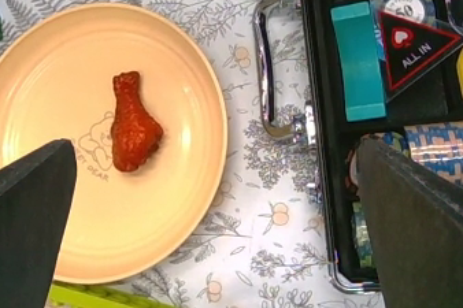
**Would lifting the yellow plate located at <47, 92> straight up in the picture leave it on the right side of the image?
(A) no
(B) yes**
A

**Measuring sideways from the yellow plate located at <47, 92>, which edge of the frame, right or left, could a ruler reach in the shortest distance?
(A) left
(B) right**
A

